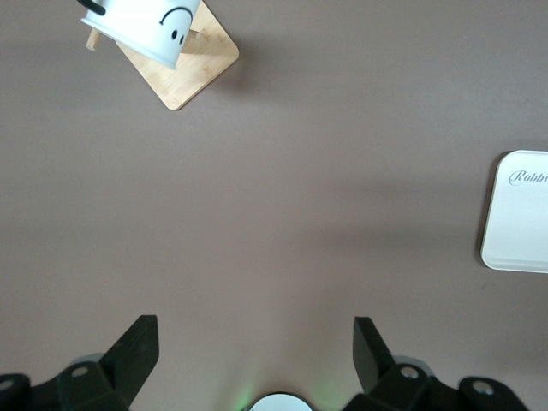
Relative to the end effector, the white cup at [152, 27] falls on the left.
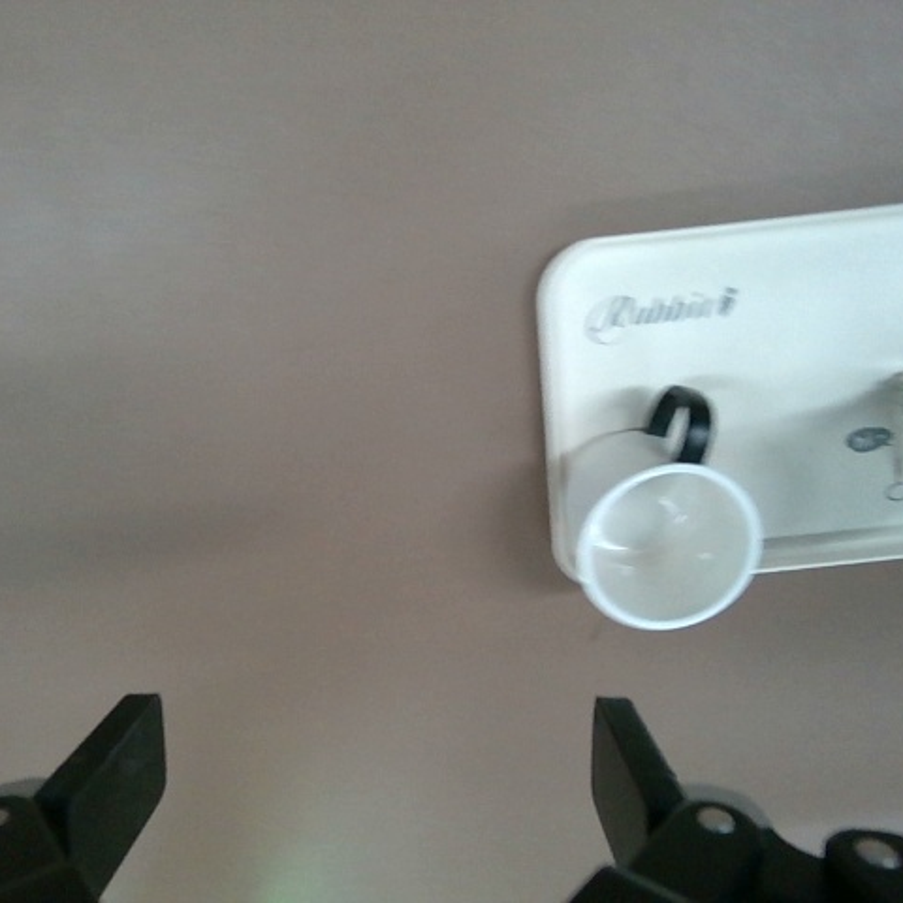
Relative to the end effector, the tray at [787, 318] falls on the right.
